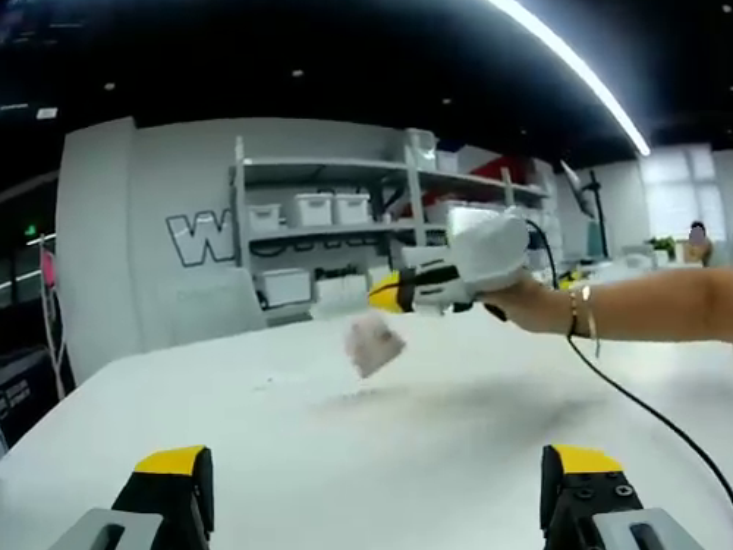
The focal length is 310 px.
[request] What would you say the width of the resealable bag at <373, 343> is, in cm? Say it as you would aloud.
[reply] Six centimetres
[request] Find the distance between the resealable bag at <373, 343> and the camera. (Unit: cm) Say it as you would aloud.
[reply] Thirty-nine centimetres
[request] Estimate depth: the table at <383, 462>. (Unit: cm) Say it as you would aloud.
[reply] Twenty-six centimetres
